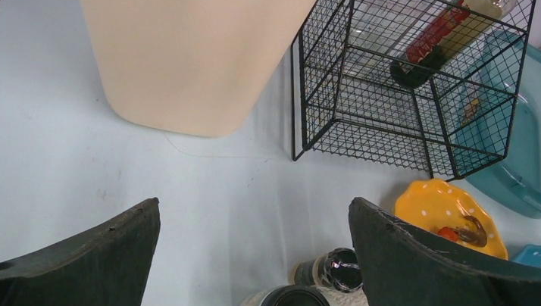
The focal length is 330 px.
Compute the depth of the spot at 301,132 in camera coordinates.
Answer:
Approx. 45.2 centimeters.
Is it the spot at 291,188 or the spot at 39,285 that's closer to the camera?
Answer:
The spot at 39,285.
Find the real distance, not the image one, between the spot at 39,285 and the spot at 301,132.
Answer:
Approx. 40.1 centimeters.
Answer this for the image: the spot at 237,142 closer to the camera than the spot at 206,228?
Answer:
No.
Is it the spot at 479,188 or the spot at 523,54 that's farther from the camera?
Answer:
The spot at 479,188.
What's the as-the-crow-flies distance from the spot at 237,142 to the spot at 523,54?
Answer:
Approx. 38.5 centimeters.
